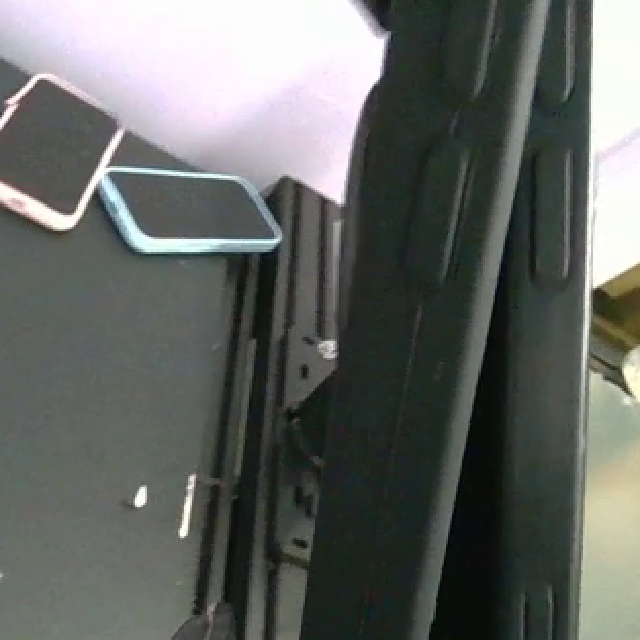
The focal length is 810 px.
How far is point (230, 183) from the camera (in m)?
0.677
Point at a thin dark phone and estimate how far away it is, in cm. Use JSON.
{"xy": [56, 140], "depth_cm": 57.9}
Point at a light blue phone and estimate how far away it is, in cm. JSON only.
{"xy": [168, 211], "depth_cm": 60.7}
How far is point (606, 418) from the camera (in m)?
0.864
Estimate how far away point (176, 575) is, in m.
0.440
